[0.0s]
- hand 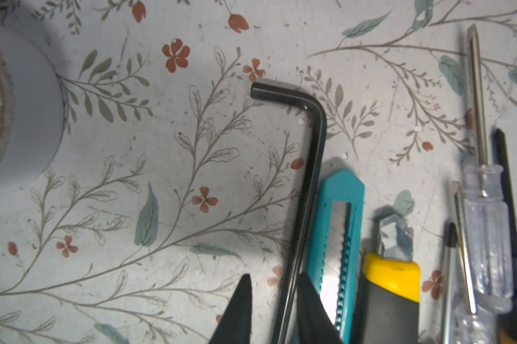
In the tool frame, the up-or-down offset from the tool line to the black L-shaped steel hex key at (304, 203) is 0.013 metres up.
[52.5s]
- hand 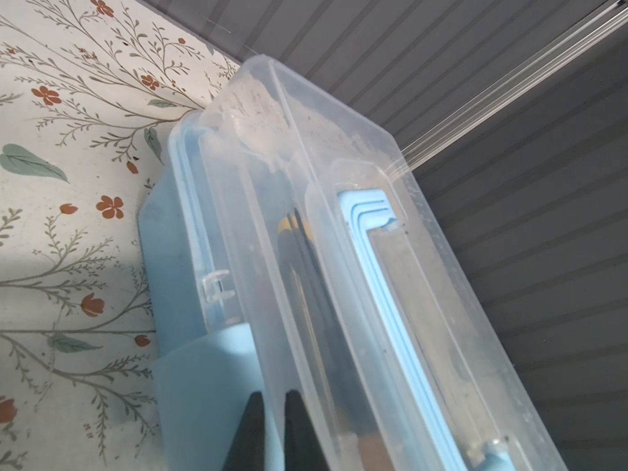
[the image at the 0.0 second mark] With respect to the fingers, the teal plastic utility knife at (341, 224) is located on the right.
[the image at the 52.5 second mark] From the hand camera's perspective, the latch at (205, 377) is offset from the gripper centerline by 0.002 metres up.
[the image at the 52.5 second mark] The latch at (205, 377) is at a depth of 0.102 metres.
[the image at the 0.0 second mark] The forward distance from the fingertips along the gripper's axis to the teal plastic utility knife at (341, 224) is 0.037 metres.
